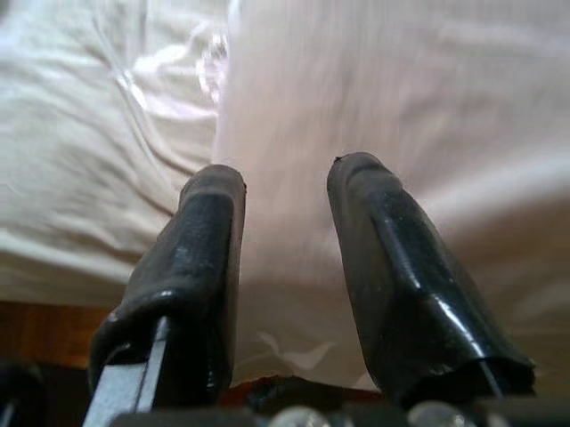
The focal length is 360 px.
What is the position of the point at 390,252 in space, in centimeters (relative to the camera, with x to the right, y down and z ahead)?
(1.8, 0.7, 6.1)

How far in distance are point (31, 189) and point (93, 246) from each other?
0.07 meters

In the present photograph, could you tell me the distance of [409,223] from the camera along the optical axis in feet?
0.21

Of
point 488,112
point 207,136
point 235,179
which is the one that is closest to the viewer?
point 235,179

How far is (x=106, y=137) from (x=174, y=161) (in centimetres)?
6.4

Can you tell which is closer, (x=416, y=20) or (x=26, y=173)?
(x=416, y=20)

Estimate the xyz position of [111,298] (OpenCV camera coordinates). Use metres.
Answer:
(-0.147, 0.075, 0.305)

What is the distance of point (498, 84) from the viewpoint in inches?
5.24

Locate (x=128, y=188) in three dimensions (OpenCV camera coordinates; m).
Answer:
(-0.120, -0.017, 0.277)

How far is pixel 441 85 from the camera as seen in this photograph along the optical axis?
13.7 centimetres

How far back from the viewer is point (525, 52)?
13.3 centimetres

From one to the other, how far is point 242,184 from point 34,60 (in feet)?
1.08

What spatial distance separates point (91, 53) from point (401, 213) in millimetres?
334

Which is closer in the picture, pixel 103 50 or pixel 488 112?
pixel 488 112

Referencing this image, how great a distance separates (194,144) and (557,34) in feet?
0.72

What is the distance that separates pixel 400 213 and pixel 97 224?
27.1 centimetres

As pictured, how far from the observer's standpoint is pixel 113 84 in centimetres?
29.7

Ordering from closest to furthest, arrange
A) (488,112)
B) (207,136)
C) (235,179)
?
(235,179), (488,112), (207,136)

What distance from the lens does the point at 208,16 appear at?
0.967ft

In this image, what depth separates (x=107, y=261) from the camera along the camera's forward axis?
283mm

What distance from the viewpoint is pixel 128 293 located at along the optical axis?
62 mm

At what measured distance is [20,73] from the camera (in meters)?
0.31
